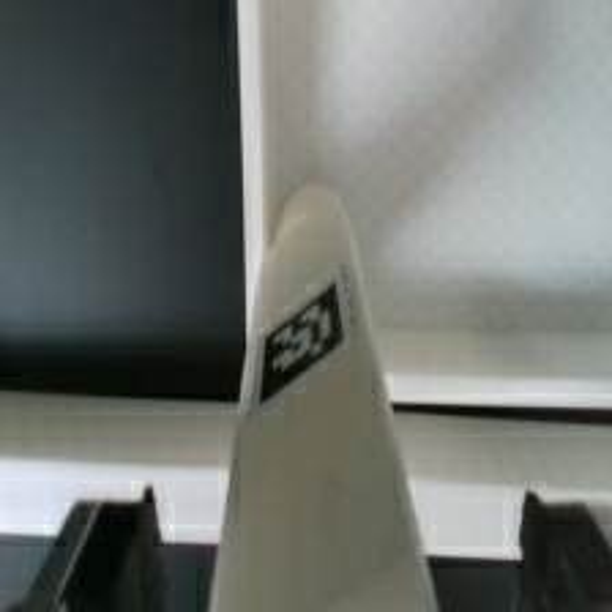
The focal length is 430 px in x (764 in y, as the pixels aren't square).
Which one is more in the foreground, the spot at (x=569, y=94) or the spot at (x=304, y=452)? The spot at (x=304, y=452)
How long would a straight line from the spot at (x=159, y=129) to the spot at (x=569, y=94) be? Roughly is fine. About 16 cm
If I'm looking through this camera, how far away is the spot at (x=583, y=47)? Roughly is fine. About 17 cm
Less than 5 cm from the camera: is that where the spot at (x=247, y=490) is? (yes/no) No
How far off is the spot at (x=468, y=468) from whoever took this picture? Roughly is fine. About 18 cm
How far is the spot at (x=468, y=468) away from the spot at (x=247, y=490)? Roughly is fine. About 13 cm
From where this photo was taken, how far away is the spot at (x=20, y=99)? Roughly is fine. About 17 cm
